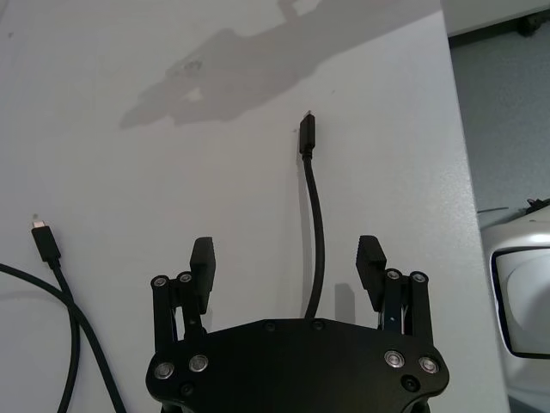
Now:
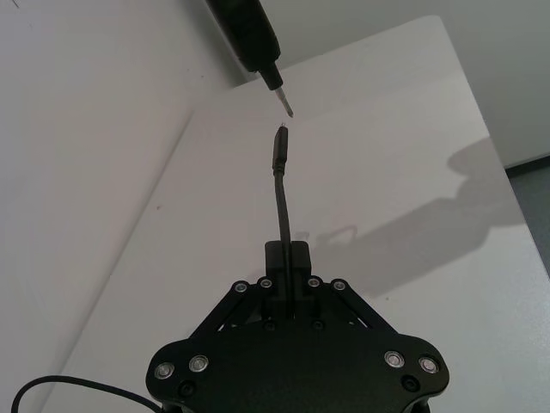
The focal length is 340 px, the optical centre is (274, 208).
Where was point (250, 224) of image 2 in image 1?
[132, 53]
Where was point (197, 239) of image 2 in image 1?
[62, 69]
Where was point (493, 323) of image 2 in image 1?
[388, 160]
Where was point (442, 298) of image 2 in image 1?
[340, 135]
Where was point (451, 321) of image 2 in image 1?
[346, 159]
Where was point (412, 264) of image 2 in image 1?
[316, 100]
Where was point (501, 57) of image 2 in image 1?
out of view
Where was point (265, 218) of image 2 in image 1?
[152, 47]
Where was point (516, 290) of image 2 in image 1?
[418, 128]
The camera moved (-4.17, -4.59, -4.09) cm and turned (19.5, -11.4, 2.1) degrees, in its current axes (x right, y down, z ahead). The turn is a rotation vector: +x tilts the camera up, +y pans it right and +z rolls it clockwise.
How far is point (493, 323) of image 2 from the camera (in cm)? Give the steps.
Same point in image 1: (388, 160)
Lens distortion: small
Without the rotation = (388, 160) rotated by (-19.5, 11.4, -2.1) degrees = (472, 272)
Disparity in y = 272 - 323 = -51 px
Pixels from centre = 272 - 208 = 64 px
Depth = (focal length × move down - pixels from centre × move ahead) / disparity = (340 × (-4.59) - 64 × (-4.09)) / (-51) = (-1560.6 - (-261.76)) / (-51) = -1298.84 / (-51) = 25.5 cm
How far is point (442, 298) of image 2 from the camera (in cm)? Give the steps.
Same point in image 1: (340, 135)
Lens distortion: small
Without the rotation = (340, 135) rotated by (-19.5, 11.4, -2.1) degrees = (412, 248)
Disparity in y = 248 - 298 = -50 px
Pixels from centre = 248 - 208 = 40 px
Depth = (focal length × move down - pixels from centre × move ahead) / disparity = (340 × (-4.59) - 40 × (-4.09)) / (-50) = (-1560.6 - (-163.6)) / (-50) = -1397 / (-50) = 27.9 cm
